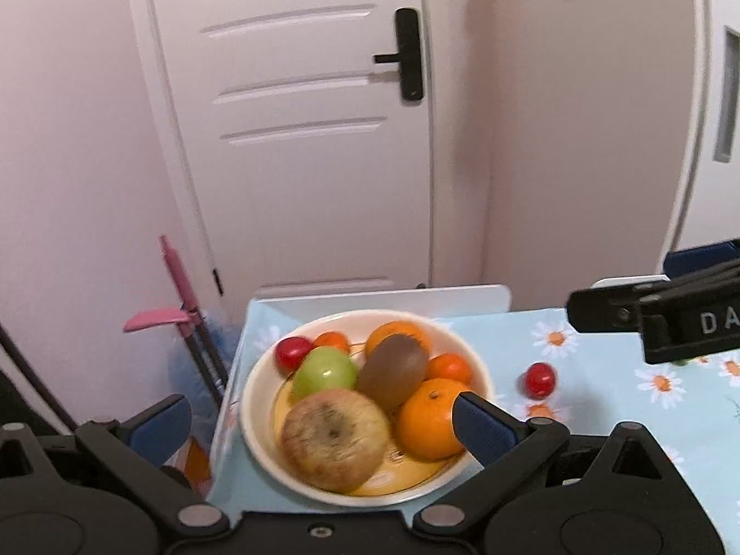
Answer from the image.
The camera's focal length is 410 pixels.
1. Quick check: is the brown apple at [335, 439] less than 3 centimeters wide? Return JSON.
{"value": false}
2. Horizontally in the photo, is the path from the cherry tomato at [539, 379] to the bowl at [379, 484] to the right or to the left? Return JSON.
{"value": "left"}
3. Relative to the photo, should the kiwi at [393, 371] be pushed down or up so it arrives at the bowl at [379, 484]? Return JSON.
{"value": "down"}
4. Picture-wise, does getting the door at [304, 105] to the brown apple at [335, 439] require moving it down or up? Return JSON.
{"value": "down"}
